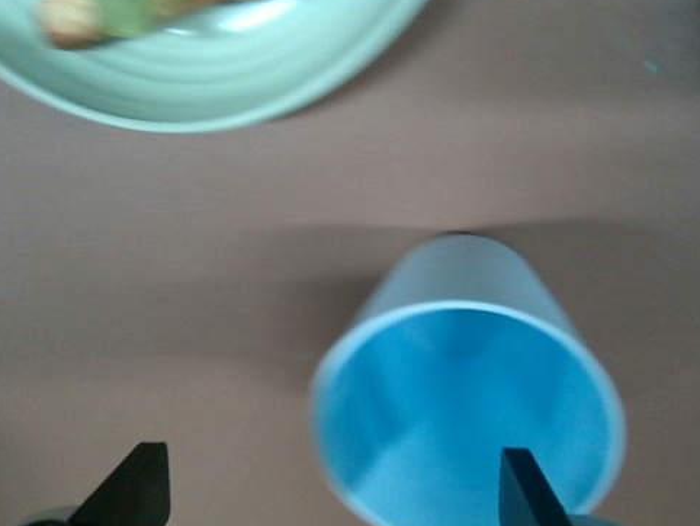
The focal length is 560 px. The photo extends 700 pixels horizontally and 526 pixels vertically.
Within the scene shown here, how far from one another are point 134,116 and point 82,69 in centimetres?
2.7

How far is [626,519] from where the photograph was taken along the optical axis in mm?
241

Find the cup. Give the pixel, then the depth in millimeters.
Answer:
(466, 404), 202 millimeters

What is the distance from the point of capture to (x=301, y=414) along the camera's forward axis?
24.8 centimetres

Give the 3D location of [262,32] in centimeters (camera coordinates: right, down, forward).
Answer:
(-2.9, -7.6, 18.6)

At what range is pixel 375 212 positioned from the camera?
0.209 metres

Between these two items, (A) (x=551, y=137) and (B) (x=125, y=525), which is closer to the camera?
(B) (x=125, y=525)

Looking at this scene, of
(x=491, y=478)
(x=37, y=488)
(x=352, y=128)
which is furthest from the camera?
(x=37, y=488)

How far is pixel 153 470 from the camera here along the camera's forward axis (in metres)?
0.143

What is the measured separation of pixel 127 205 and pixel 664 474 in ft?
0.809

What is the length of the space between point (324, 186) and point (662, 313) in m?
0.134

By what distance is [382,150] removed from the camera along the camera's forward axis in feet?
0.655

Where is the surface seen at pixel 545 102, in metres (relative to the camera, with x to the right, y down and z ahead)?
(0.065, -0.053, 0.185)

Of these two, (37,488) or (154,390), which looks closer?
(154,390)

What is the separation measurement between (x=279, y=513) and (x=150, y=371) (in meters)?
0.093

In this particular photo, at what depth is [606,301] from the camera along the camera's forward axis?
207 millimetres

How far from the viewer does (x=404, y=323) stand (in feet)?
0.735

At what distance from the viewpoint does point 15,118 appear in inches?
8.59
